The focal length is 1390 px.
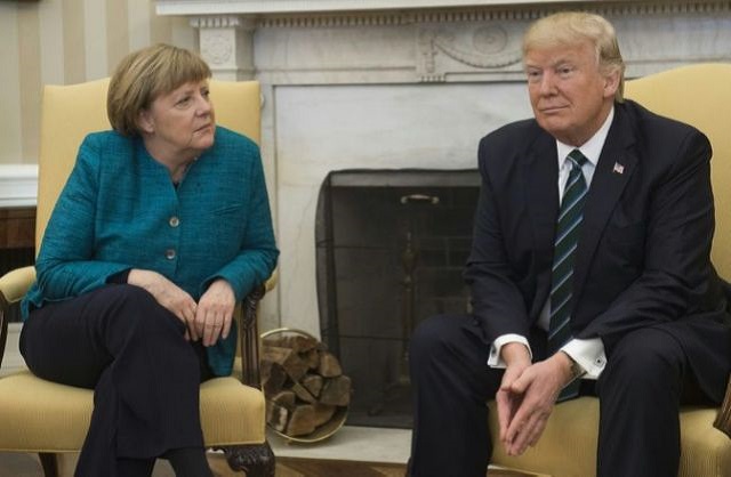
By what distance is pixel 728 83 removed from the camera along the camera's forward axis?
2.84 m

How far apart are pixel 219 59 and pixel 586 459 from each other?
2.13 meters

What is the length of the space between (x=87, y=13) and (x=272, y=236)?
67.3 inches

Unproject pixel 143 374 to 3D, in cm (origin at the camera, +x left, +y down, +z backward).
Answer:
(41, 25, -256)

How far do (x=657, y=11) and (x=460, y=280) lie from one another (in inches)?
38.6

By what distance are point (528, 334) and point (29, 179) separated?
2.16 m

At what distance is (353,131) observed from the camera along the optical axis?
13.9 feet

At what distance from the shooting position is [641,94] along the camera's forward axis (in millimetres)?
2920

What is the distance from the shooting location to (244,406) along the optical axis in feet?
8.66

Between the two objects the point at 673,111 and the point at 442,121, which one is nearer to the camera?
the point at 673,111

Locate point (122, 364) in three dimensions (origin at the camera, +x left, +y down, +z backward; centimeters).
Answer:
(45, 23, -257)

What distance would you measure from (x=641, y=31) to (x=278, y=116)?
112cm

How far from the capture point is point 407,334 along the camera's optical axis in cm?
420

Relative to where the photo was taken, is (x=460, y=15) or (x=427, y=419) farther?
(x=460, y=15)

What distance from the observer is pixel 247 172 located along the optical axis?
2900 millimetres

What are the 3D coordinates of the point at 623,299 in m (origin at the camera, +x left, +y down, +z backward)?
(-0.46, 0.11, -2.49)

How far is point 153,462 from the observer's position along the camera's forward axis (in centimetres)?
263

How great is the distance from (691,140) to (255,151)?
36.2 inches

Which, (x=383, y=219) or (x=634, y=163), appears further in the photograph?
(x=383, y=219)

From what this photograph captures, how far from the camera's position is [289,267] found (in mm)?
4320

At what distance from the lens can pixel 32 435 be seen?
2652 mm
